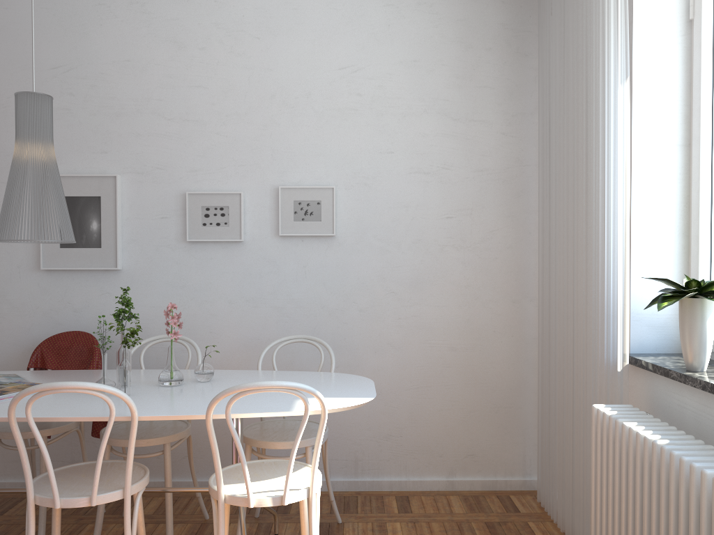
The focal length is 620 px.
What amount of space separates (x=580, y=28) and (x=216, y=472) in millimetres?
2340

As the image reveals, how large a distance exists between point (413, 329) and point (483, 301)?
429 mm

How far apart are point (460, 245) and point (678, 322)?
4.32 ft

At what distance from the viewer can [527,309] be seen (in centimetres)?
349

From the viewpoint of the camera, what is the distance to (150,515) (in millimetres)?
3160

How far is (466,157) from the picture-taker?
11.4 ft

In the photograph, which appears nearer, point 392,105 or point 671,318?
point 671,318

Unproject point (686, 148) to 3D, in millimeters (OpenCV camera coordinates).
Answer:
(1267, -501, 2377)

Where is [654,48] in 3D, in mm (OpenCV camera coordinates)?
(1139, -881, 2368)

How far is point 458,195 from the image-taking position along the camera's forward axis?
137 inches

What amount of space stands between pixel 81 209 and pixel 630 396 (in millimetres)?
2896

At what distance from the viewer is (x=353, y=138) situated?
346cm

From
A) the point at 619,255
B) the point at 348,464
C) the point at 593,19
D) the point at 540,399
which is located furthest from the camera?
the point at 348,464

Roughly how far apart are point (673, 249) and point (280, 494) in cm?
173

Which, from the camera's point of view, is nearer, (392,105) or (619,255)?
(619,255)

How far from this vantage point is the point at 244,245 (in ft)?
11.4

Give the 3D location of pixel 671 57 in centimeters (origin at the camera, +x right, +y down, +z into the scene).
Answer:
(120, -85, 237)

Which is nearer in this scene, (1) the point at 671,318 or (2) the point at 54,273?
(1) the point at 671,318

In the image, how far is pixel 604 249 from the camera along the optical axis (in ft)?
8.03

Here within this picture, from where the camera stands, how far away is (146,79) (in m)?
3.44

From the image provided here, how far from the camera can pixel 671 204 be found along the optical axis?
2.38 m

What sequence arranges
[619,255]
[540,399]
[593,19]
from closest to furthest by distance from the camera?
1. [619,255]
2. [593,19]
3. [540,399]

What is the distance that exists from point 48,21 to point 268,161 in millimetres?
1440
